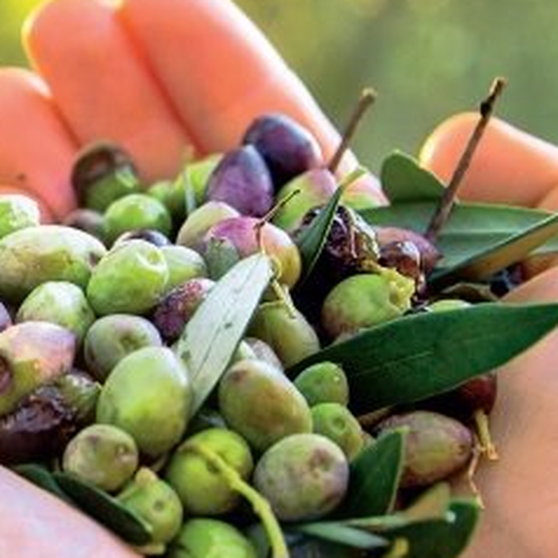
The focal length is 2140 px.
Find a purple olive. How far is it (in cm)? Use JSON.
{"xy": [282, 146], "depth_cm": 48.9}
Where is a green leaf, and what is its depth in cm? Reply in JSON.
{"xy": [434, 350], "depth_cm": 40.3}
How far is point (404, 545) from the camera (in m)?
0.361
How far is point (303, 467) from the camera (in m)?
0.373
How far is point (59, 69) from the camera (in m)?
0.577
